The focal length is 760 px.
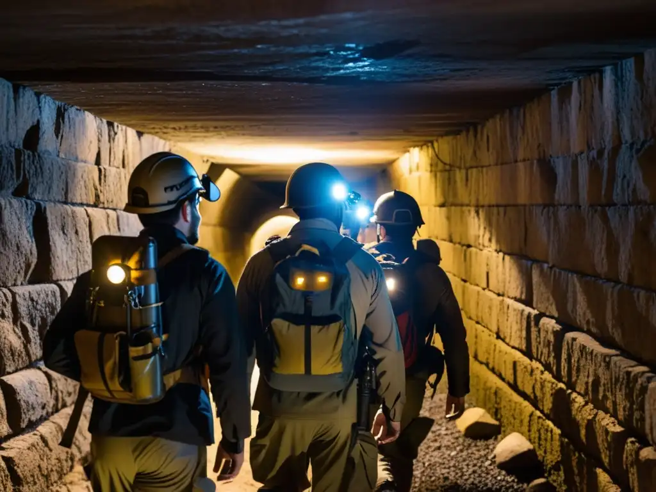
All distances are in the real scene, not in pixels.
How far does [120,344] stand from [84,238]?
2.66m

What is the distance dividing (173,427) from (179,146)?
231 inches

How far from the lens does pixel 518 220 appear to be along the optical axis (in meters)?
5.46

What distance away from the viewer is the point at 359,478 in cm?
317

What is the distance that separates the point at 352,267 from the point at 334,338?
0.33 meters

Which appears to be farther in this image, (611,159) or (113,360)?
(611,159)

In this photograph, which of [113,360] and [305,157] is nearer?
[113,360]

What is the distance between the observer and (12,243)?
395 cm

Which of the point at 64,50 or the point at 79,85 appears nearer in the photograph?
the point at 64,50

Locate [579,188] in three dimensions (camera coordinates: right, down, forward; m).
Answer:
(1.42, -0.33, 4.28)

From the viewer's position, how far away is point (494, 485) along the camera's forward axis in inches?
195

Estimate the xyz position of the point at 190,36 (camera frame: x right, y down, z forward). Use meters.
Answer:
(-0.55, -0.84, 3.03)

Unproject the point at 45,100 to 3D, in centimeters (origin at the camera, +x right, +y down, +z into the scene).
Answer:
(-169, -87, 454)

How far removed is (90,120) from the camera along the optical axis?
5402mm

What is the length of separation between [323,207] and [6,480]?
78.9 inches

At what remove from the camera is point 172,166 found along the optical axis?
299cm

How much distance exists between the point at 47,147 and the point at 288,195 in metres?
1.86

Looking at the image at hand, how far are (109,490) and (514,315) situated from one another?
3.54 m

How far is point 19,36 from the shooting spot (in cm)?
299

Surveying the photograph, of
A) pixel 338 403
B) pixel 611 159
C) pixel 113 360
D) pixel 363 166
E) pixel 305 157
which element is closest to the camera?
pixel 113 360

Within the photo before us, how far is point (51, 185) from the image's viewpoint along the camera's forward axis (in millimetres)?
4543

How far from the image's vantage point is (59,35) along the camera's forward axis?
9.77ft

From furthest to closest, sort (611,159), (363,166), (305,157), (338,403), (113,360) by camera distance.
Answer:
1. (363,166)
2. (305,157)
3. (611,159)
4. (338,403)
5. (113,360)
